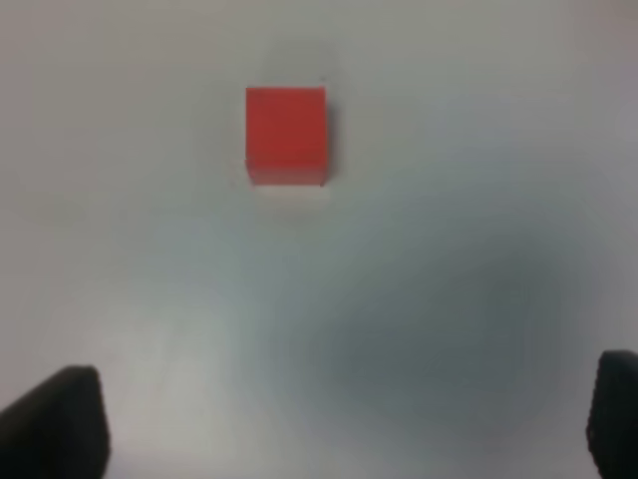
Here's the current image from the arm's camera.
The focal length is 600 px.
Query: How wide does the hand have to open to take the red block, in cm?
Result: 3.7
